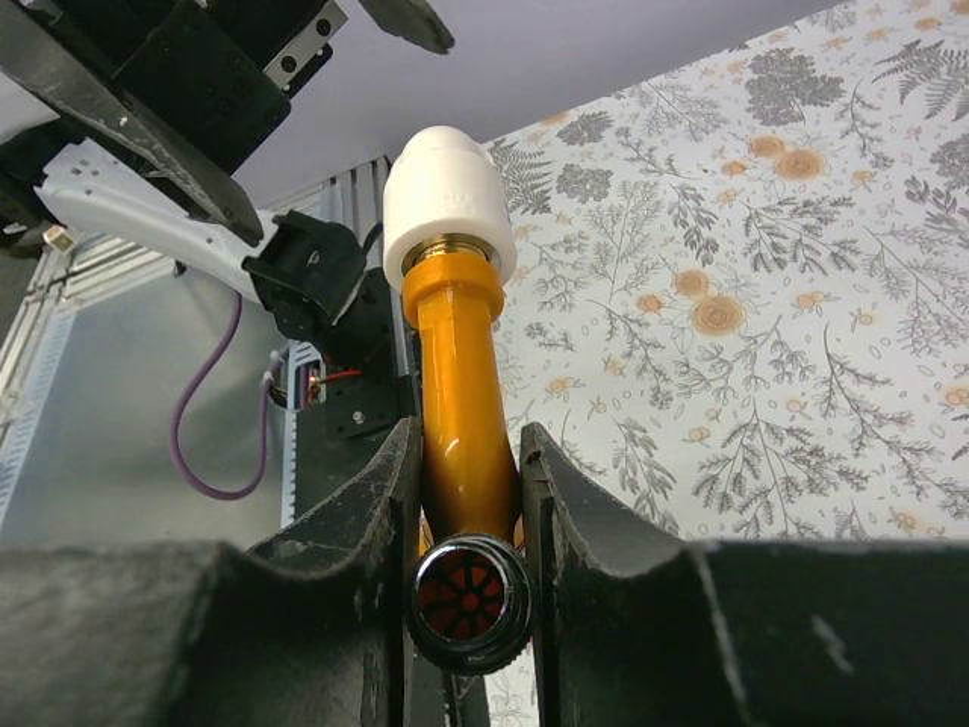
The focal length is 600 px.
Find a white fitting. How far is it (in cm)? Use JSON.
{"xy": [445, 190], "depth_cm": 15.7}
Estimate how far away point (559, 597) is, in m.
0.076
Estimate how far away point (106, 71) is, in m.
0.205
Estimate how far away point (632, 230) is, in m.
0.552
